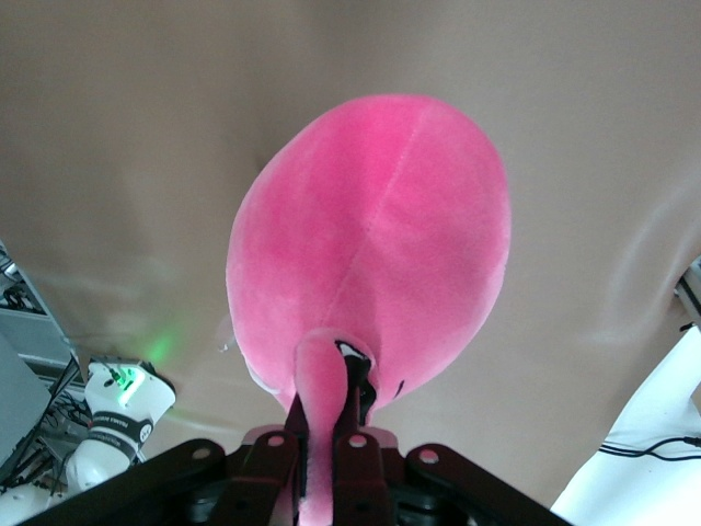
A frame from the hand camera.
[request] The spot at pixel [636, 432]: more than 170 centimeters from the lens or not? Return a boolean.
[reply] False
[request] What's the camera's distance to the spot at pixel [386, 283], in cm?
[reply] 17.1
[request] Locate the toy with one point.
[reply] [372, 252]
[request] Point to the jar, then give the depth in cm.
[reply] Not in this picture.
